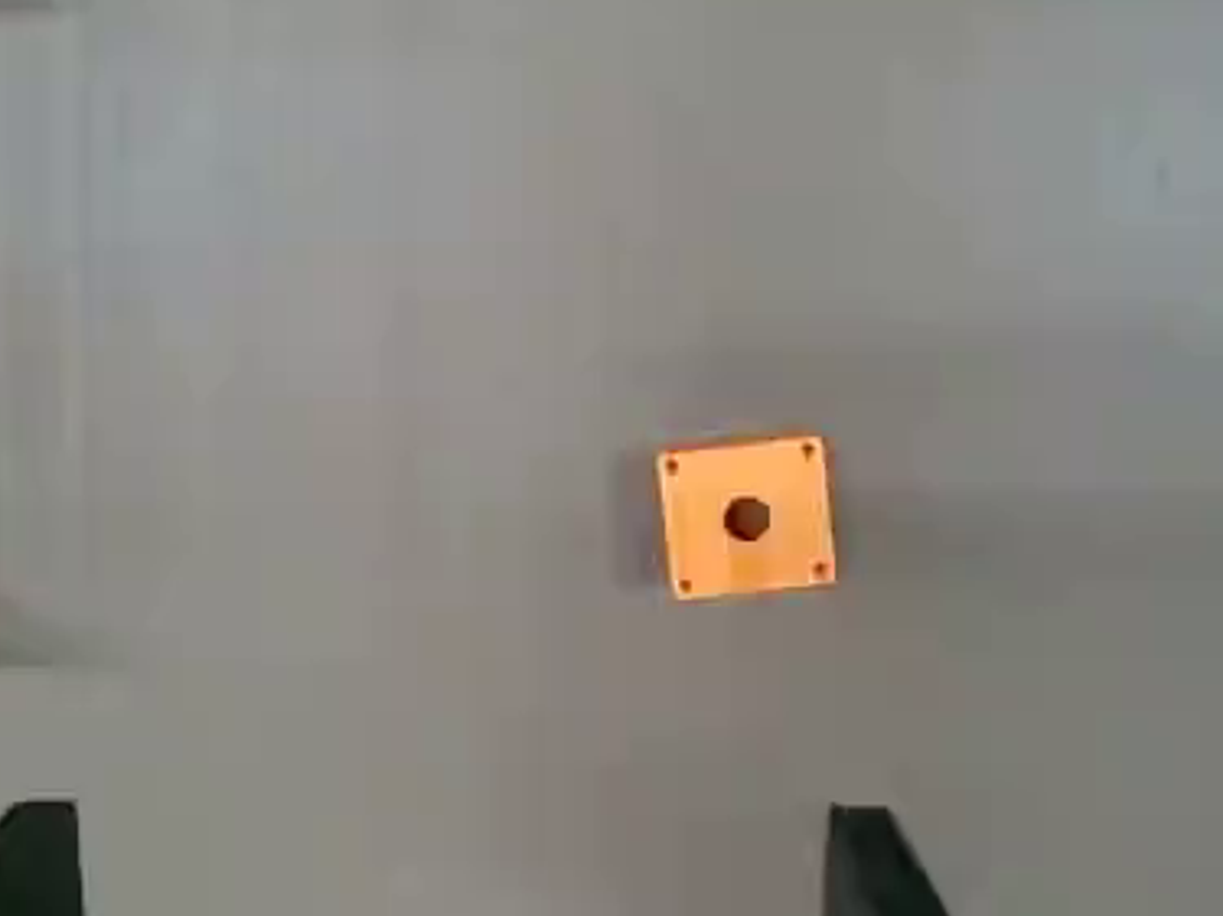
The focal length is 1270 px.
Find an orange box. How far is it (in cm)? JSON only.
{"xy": [741, 503], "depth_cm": 59.8}
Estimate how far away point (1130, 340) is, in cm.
61.5
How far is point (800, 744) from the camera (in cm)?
64.6
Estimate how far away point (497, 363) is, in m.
0.622
